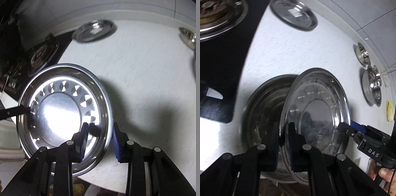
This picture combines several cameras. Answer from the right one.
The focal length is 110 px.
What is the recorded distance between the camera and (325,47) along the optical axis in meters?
0.338

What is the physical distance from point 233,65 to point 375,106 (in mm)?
636

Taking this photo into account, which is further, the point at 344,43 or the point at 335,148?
the point at 344,43

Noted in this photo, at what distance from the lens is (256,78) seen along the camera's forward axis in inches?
7.85

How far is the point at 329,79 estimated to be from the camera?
7.74 inches

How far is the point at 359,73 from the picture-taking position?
1.466ft

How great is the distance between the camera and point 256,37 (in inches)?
8.43

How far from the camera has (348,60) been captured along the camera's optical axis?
0.414 m

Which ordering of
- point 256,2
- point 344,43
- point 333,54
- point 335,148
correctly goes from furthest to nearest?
point 344,43, point 333,54, point 256,2, point 335,148

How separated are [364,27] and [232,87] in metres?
0.628

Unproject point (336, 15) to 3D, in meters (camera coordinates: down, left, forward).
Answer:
(-0.364, -0.185, 0.388)

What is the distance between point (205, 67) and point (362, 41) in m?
0.701

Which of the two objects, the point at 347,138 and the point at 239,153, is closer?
the point at 239,153

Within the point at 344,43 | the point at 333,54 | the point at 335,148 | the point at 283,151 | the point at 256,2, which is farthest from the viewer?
the point at 344,43

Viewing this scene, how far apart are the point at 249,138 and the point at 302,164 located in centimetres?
12.9

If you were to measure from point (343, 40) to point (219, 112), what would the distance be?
1.746 feet

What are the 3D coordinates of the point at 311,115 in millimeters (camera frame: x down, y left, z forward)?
(26, -20, 168)

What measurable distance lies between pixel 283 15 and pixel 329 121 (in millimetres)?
317

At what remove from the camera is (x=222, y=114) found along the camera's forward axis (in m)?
0.151

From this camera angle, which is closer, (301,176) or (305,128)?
(301,176)

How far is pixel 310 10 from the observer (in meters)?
0.330

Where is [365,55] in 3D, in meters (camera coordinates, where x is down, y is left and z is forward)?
(-0.219, -0.371, 0.495)

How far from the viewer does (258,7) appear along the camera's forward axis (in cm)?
22.6
